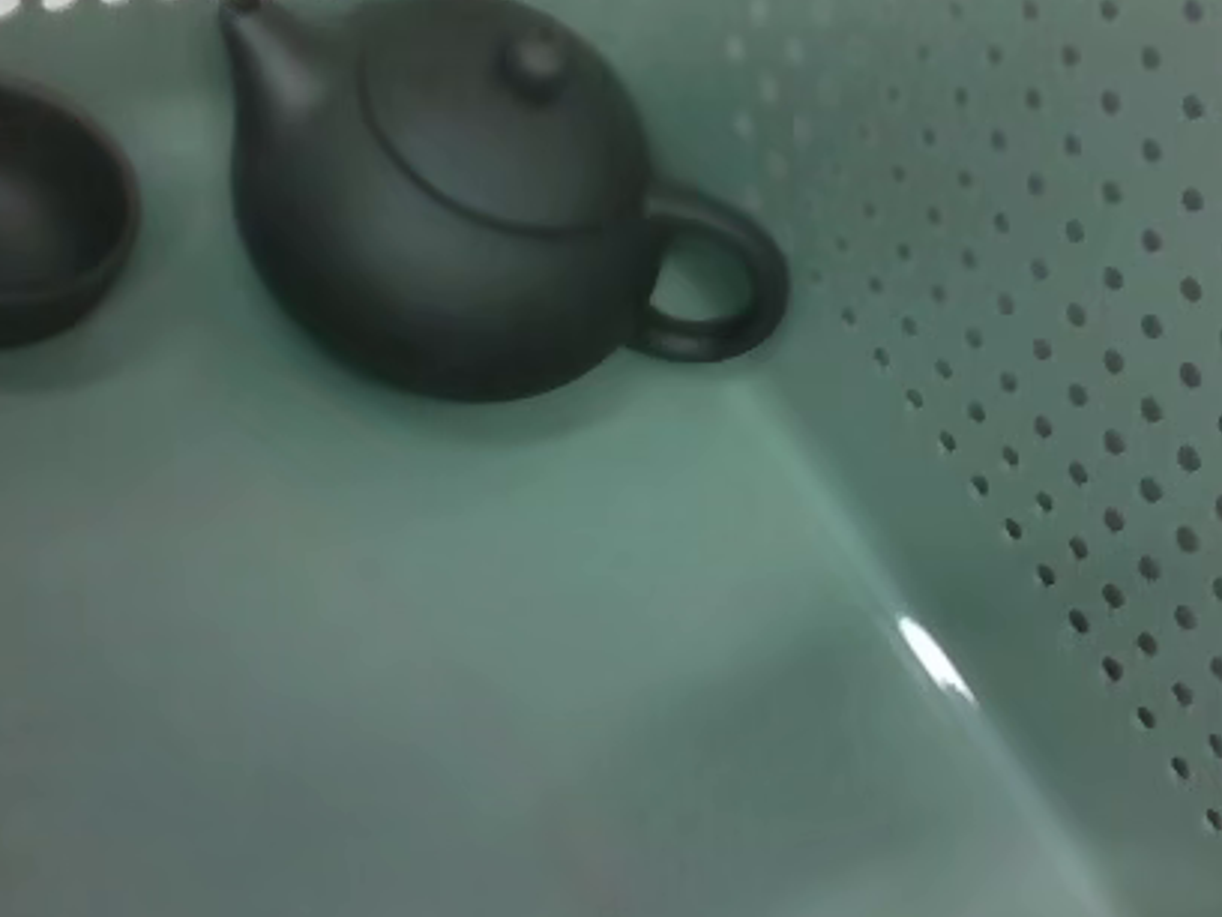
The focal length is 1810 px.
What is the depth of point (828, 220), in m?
0.34
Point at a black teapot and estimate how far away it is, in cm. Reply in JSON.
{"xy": [459, 211], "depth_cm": 30.2}
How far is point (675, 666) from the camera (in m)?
0.33
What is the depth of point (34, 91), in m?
0.31
